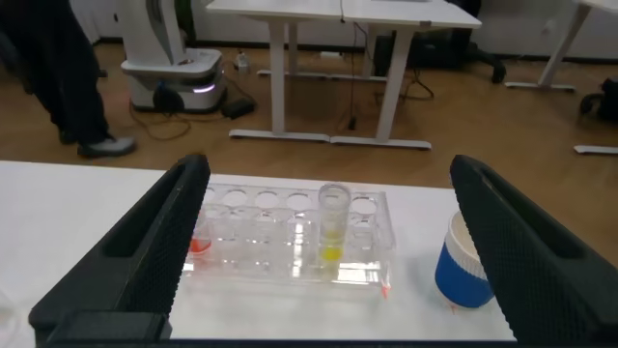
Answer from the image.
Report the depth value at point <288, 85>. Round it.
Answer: 2.5 m
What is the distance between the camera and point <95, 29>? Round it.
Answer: 3.1 m
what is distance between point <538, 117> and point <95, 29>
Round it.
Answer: 4.0 m
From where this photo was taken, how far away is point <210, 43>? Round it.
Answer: 3.2 m
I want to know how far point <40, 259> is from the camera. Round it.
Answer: 0.4 m
